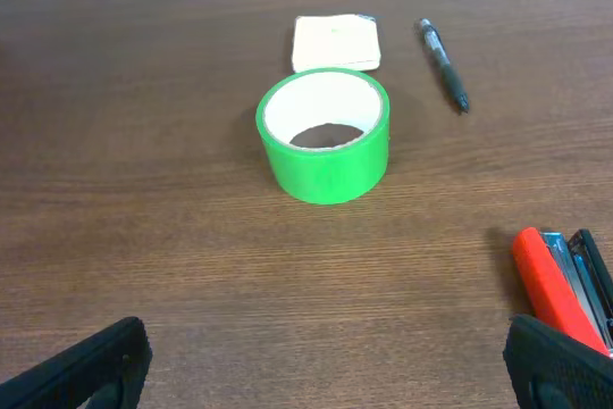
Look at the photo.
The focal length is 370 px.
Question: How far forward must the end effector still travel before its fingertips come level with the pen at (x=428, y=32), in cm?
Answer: 32.5

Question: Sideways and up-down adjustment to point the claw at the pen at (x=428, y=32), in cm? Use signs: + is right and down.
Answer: (9.3, -6.6)

